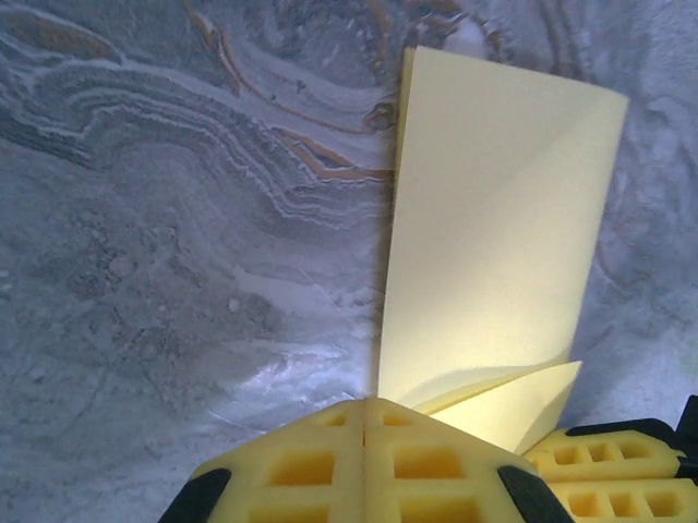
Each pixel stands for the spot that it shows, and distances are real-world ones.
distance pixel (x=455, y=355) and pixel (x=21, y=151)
My estimate is 4.9 in.

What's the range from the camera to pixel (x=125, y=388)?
Close to 3.4 in.

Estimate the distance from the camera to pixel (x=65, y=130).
Roughly 2.8 in from the viewpoint.

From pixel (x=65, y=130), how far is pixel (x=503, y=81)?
It's about 4.4 in.

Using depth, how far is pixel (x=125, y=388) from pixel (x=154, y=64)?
Roughly 2.5 in.

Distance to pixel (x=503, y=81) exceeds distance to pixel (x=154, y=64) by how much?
Around 1.9 in deeper.

